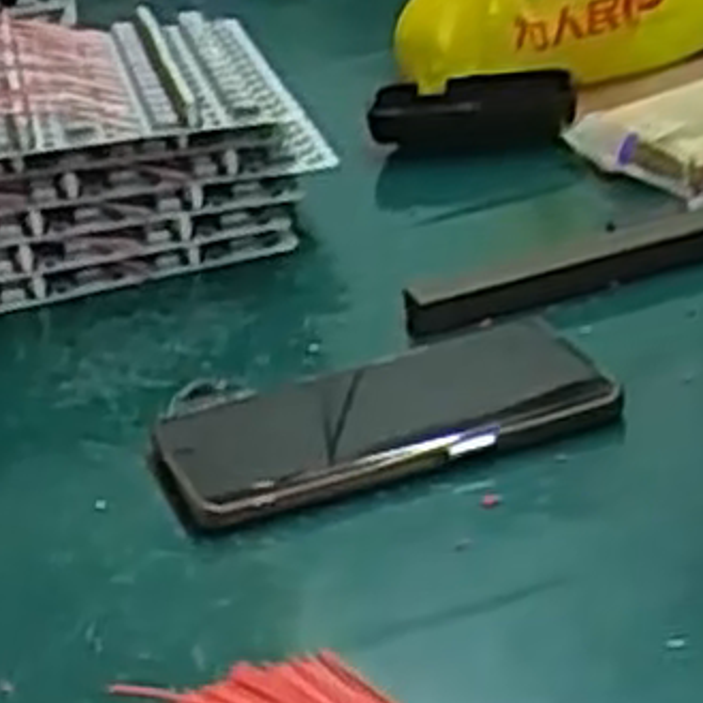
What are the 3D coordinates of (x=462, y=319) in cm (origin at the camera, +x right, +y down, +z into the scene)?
(4.5, -1.3, 61.8)

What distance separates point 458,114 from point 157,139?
188 millimetres

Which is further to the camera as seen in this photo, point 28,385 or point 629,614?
point 28,385

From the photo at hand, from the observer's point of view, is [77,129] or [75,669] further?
[77,129]

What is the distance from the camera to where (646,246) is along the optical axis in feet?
2.13

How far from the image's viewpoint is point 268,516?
51.1 centimetres

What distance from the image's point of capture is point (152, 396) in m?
0.60

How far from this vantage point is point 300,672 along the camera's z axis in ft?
1.40

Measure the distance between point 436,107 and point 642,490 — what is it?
34.7 centimetres

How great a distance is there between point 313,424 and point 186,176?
178 mm

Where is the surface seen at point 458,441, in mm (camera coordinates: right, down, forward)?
(38, 32, 530)

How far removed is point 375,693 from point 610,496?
0.13 metres

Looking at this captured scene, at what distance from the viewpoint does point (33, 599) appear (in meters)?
0.48

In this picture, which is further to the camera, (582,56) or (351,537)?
(582,56)

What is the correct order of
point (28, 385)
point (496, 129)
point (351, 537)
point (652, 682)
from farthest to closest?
point (496, 129) > point (28, 385) > point (351, 537) > point (652, 682)

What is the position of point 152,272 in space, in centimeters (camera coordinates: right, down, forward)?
(-9.3, -3.7, 70.0)

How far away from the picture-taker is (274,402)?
57.4 cm

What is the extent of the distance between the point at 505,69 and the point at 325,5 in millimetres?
346

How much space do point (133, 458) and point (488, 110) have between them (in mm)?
323

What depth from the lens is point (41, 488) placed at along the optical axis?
55.4cm

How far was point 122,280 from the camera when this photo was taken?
2.304ft

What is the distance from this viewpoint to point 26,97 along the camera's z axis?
2.247 ft

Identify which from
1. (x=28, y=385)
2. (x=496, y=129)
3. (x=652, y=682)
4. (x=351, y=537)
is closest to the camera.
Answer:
(x=652, y=682)
